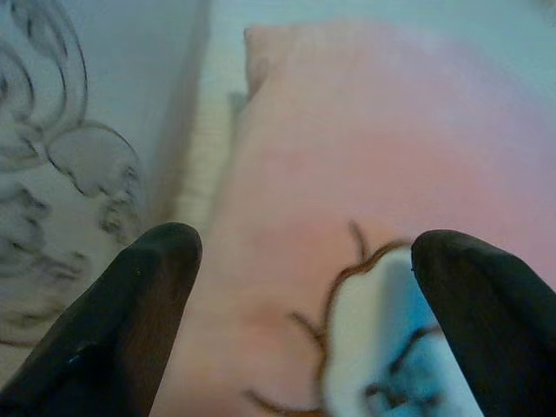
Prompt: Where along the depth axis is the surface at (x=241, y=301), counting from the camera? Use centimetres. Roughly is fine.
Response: about 13 cm

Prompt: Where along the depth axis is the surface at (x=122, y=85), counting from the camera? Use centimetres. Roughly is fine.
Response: about 18 cm

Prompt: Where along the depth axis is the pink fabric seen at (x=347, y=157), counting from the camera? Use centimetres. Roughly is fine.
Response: about 17 cm

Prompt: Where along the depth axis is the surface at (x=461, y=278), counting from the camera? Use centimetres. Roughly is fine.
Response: about 8 cm

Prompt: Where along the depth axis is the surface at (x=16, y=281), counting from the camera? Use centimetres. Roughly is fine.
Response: about 12 cm

